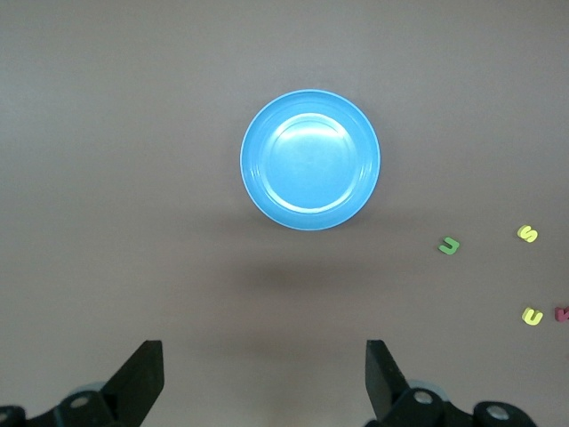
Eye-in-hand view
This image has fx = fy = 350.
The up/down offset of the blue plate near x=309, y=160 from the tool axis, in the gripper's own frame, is 4.5 inches up.
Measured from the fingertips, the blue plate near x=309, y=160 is 14.6 inches away.
